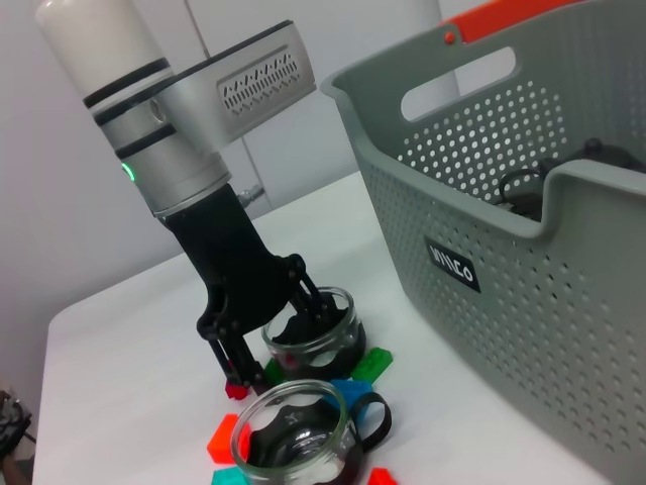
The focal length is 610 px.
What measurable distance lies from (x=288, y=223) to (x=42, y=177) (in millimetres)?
290

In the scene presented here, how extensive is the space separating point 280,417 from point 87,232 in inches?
18.25

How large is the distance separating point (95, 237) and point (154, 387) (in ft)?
0.967

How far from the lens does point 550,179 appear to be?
0.225 metres

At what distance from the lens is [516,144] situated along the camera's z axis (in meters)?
0.546

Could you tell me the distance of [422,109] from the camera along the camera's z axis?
33.20 inches

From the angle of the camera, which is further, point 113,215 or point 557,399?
point 113,215

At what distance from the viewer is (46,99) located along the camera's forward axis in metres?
0.690

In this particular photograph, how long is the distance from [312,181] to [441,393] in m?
0.468

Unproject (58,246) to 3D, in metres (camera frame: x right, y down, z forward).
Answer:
(-0.332, 0.001, 0.755)

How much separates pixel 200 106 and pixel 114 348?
37.6 centimetres

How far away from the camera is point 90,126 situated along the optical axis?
2.349 feet

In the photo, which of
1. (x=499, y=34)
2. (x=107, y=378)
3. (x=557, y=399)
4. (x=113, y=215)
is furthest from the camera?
(x=113, y=215)

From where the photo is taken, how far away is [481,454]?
1.201 ft

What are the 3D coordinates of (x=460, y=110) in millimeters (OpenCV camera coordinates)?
(111, -114, 520)

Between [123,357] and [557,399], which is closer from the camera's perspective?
[557,399]

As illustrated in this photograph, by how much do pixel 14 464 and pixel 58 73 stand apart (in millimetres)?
578

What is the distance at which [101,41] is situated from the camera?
13.61 inches

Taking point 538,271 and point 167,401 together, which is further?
point 167,401

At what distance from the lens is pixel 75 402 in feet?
1.860

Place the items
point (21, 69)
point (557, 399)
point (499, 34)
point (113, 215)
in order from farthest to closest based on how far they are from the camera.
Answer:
1. point (113, 215)
2. point (21, 69)
3. point (499, 34)
4. point (557, 399)

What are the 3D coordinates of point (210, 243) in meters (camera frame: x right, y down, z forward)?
(-0.076, -0.002, 0.393)

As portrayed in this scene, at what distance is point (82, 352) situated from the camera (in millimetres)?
646
